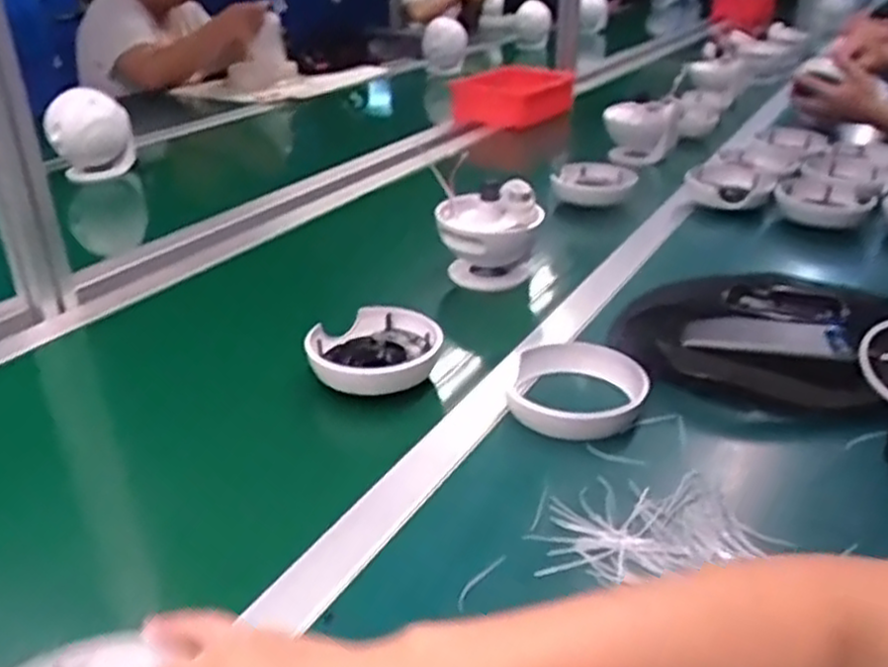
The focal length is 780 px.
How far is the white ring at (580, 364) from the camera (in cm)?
65.2
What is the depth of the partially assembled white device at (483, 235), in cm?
89.2
